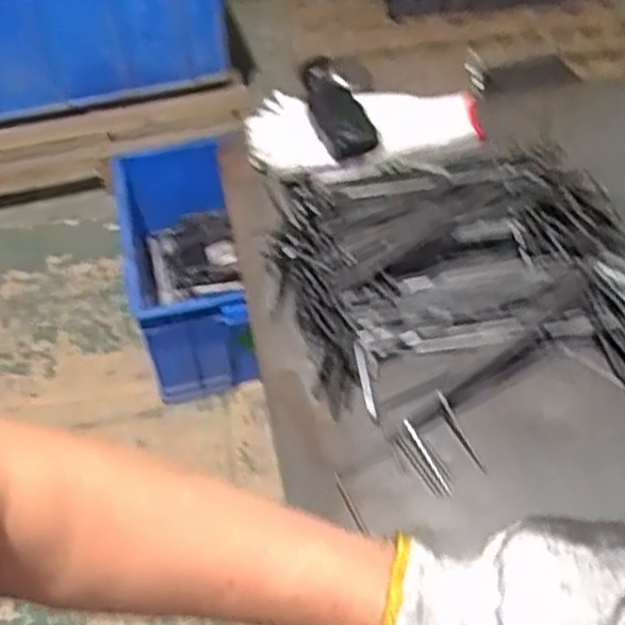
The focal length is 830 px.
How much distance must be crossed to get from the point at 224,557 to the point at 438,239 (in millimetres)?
379

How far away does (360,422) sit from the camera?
56.1cm

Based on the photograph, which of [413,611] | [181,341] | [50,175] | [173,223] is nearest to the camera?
[413,611]

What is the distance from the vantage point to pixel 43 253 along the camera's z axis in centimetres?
189.9

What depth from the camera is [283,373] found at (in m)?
0.62

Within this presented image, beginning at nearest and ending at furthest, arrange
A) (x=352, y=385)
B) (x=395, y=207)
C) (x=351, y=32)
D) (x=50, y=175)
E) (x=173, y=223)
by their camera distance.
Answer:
(x=352, y=385) → (x=395, y=207) → (x=173, y=223) → (x=50, y=175) → (x=351, y=32)

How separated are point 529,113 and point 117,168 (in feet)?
3.58

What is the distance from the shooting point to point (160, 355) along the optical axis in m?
1.47

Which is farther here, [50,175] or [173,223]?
[50,175]

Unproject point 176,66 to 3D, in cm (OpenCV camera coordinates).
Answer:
(-34.9, -63.0, 215.1)

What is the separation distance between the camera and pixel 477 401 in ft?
1.83

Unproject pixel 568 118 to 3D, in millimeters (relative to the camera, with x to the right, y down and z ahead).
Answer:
(255, -193, 825)

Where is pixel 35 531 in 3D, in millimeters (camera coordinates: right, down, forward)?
(-105, 83, 312)

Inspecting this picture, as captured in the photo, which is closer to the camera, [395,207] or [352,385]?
[352,385]

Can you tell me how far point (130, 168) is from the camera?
1802mm

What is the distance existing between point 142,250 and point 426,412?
134.4cm

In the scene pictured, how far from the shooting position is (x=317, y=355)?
595 mm

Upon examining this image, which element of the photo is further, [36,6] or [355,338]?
[36,6]

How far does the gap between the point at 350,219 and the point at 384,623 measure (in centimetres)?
37.6

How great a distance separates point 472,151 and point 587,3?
1791mm

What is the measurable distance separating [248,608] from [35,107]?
2076 mm

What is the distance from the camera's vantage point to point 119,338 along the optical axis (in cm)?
171.9

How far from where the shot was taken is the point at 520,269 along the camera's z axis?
621mm
